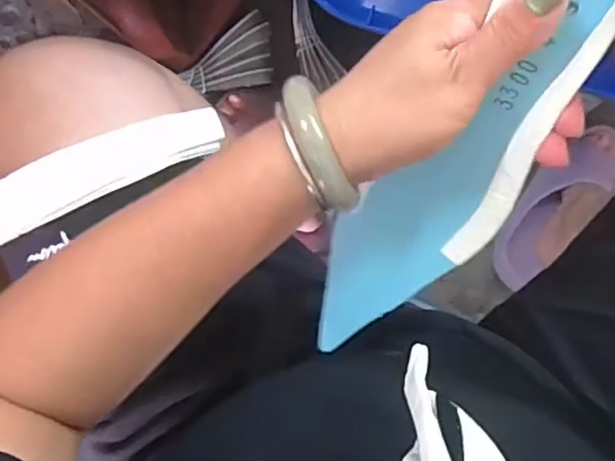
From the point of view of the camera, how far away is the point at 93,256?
0.268 metres

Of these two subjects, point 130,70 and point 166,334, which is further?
point 130,70

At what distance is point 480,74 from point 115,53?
32.0 cm

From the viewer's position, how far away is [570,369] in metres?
0.398

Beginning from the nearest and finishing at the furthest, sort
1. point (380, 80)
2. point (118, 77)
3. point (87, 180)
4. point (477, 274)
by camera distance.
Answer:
point (380, 80) < point (87, 180) < point (118, 77) < point (477, 274)

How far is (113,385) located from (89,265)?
72 mm

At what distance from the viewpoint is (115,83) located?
44.1 centimetres

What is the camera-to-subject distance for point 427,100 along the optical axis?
23.5cm

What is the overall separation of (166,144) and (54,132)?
94 millimetres

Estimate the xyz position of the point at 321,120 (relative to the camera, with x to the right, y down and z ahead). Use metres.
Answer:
(0.006, -0.050, 0.248)

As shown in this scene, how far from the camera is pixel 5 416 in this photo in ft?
0.921

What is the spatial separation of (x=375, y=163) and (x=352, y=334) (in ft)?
0.426

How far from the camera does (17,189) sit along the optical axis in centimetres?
39.3

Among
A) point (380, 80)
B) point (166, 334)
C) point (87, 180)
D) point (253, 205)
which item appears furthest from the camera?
point (87, 180)

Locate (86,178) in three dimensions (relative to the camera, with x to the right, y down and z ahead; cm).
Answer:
(-15.7, -3.9, 39.6)

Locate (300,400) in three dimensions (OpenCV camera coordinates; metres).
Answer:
(-0.005, 0.090, 0.331)

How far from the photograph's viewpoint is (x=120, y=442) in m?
0.423

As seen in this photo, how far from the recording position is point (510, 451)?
0.950 feet

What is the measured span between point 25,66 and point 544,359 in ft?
1.404

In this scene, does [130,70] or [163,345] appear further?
[130,70]

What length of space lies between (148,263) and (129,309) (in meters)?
0.027

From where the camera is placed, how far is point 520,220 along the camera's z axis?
773 mm

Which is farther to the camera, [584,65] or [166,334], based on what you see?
[166,334]
